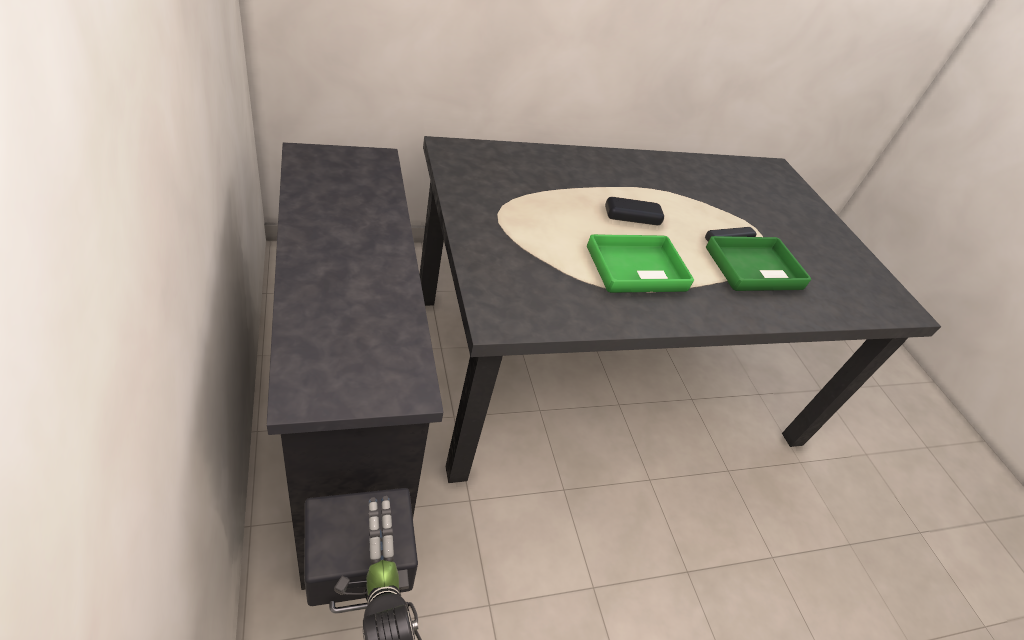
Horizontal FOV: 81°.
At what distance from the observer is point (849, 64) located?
2820 mm

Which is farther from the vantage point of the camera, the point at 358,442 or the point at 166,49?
the point at 358,442

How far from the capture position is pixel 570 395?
250.9 centimetres

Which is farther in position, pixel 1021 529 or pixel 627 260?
pixel 1021 529

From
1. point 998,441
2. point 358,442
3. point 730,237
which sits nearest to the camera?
point 358,442

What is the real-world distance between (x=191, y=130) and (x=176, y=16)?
0.218 meters

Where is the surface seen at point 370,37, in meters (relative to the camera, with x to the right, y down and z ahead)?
(-0.531, -1.060, 2.265)

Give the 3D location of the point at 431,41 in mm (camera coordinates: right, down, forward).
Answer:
(-310, -1073, 2324)

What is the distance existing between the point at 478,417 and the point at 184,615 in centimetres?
93.1

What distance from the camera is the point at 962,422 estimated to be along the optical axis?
2863 mm

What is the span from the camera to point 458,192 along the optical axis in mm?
2002

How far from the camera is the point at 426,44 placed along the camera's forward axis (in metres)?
2.329

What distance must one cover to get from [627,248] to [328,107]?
53.43 inches

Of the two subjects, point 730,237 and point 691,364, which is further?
point 691,364

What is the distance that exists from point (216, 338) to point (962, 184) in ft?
10.704

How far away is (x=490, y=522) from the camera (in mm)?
2051

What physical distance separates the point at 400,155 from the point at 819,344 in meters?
2.255

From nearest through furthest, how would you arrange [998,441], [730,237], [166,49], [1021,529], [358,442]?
[166,49], [358,442], [730,237], [1021,529], [998,441]

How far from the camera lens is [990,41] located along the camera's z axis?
2735mm

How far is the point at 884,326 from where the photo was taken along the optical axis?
194.6 cm

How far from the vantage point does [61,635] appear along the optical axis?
2.012 ft

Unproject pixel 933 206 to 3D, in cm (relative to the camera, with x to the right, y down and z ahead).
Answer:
(210.3, -56.6, 301.1)

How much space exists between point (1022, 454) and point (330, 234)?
3036mm
